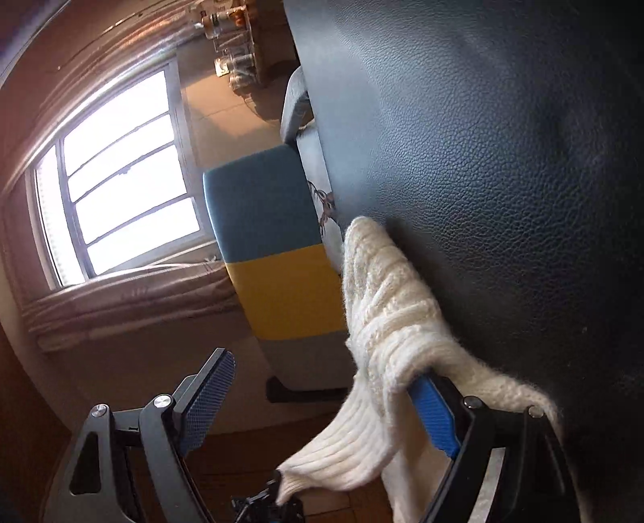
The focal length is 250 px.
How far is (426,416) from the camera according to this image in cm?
8.5

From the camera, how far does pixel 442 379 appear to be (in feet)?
0.286

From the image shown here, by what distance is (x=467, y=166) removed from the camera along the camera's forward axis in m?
0.076

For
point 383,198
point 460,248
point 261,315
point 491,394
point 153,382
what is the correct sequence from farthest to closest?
point 153,382 > point 261,315 > point 383,198 > point 460,248 > point 491,394

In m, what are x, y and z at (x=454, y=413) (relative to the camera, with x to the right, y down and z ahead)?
(0.048, 0.047, 0.068)

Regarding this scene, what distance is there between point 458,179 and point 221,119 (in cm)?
120.3

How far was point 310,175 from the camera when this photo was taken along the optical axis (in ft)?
2.168

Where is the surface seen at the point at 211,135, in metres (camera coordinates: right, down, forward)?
(-0.491, -0.680, 0.941)

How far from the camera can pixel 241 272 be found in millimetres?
936

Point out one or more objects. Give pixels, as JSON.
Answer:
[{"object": "bright window", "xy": [121, 177]}, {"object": "sweater", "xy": [387, 314]}]

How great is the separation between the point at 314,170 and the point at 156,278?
0.870m

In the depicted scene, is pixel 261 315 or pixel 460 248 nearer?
pixel 460 248

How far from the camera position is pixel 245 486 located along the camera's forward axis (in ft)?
3.724

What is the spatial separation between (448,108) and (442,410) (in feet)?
0.380

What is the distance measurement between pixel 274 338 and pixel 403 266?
0.978 m

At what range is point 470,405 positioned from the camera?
0.068 metres

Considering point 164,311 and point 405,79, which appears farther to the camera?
point 164,311

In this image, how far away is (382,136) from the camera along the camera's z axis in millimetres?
134
